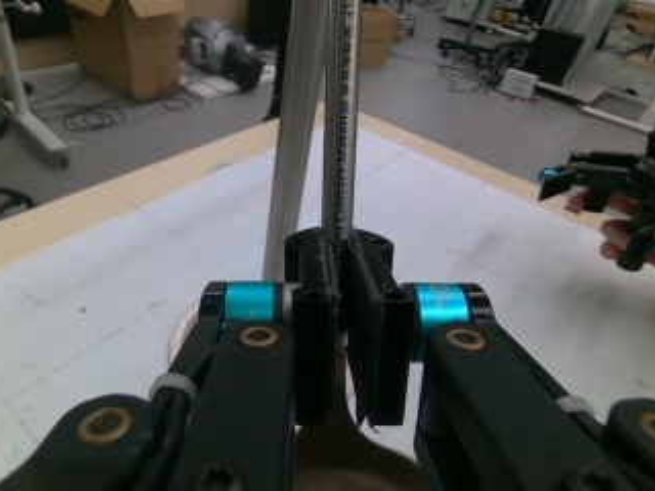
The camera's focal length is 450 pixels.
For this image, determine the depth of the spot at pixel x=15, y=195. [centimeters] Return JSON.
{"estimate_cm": 127.4}
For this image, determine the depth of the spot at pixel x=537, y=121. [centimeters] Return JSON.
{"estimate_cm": 302.5}
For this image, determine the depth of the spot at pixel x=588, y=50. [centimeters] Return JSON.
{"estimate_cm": 351.3}
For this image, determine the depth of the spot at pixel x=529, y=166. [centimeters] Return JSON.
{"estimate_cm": 243.1}
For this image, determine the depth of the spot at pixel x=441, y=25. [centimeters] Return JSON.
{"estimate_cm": 463.2}
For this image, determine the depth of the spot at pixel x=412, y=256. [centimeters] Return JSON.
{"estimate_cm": 48.6}
